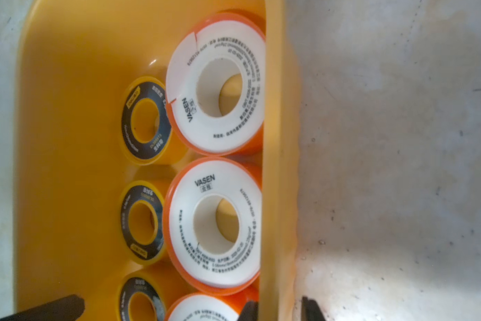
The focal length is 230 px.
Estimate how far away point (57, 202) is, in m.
0.145
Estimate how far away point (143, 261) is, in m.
0.162
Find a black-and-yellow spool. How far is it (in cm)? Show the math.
Position in the image: (149, 140)
Opposite edges: (131, 83), (160, 164)
Size in pixels = √((160 − 131)² + (164 − 83)²) = 86 px
Real size ≈ 5.9 cm
Depth = focal length × real size / size in pixels = 230 × 5.9 / 86 = 15.8 cm
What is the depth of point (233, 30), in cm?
12.6
